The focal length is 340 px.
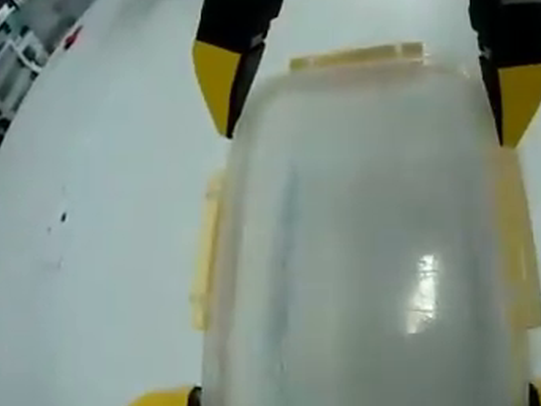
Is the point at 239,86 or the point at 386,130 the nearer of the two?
the point at 239,86

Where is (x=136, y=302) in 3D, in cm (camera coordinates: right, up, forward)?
(-10.3, -6.9, 22.9)

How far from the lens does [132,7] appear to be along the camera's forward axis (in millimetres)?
573

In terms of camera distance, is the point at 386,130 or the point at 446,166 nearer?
the point at 446,166

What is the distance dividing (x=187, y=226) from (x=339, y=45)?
184 millimetres

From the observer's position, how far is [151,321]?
8.53 inches

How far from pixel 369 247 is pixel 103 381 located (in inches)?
9.02

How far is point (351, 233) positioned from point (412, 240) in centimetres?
3.1

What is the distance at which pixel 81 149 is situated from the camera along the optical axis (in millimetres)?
366

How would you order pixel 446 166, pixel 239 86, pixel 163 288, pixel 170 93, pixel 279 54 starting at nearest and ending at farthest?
pixel 239 86 < pixel 446 166 < pixel 163 288 < pixel 279 54 < pixel 170 93

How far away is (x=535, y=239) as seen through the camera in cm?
13.5

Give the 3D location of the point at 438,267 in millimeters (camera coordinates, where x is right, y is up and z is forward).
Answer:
(77, -30, 138)

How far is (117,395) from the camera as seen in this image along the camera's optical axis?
207 mm

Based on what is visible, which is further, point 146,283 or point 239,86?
point 146,283

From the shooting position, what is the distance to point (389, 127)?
0.180m

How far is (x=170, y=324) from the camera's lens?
208 mm

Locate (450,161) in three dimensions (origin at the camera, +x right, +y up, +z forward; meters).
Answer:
(0.094, 0.024, 0.159)

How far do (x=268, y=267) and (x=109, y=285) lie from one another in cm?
15.5

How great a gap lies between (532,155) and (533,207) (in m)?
0.036

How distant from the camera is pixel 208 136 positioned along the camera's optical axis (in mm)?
264

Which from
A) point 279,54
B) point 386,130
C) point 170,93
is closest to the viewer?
point 386,130

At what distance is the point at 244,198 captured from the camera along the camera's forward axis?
0.662ft

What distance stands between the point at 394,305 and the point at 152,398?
0.110 m
